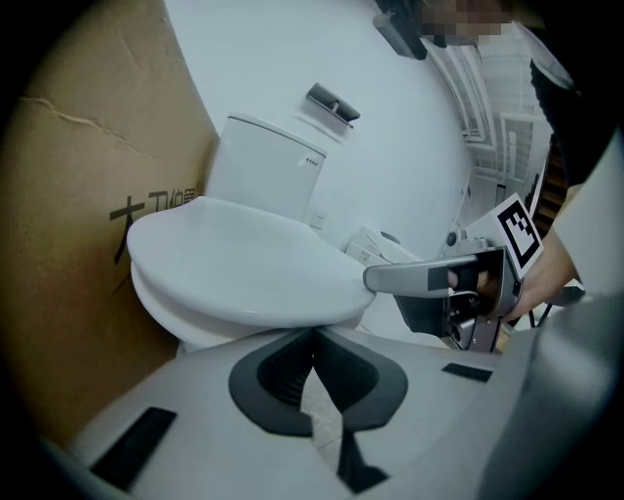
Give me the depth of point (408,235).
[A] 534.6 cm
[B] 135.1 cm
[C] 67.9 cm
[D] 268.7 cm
B
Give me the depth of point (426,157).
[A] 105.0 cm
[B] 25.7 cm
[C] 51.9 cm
A
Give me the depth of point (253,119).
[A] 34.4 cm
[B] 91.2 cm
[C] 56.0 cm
A
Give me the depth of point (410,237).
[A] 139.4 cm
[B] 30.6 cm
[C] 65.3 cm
A
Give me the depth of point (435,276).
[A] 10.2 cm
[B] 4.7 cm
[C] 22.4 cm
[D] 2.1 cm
A
